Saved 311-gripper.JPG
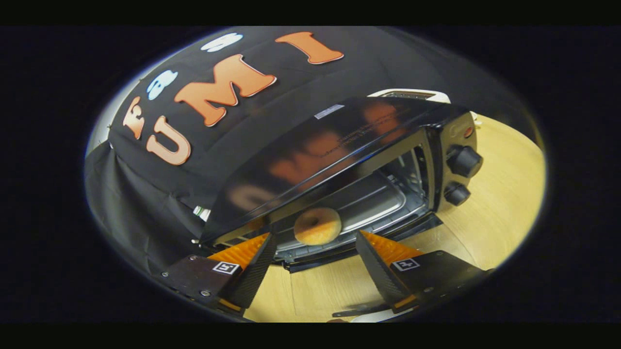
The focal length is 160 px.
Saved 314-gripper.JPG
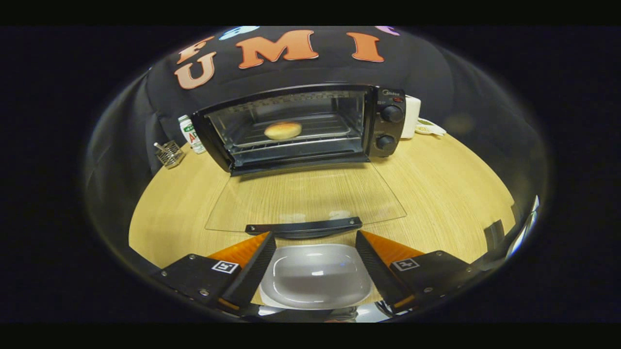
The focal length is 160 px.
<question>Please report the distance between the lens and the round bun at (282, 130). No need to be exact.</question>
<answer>11 inches</answer>
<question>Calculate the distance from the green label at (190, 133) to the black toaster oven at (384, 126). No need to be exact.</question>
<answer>24 inches</answer>
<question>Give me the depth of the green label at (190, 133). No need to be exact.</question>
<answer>17 inches</answer>
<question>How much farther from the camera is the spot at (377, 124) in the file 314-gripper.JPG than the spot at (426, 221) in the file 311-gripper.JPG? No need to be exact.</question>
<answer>2 inches</answer>
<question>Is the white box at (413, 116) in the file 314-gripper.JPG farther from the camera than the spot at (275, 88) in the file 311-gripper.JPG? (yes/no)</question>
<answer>No</answer>
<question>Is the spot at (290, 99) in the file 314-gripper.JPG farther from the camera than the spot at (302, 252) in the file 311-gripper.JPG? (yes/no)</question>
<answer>No</answer>
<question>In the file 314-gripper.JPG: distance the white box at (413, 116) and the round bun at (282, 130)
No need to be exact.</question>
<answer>13 inches</answer>
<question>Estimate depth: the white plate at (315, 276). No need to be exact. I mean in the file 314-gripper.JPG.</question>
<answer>7 inches</answer>
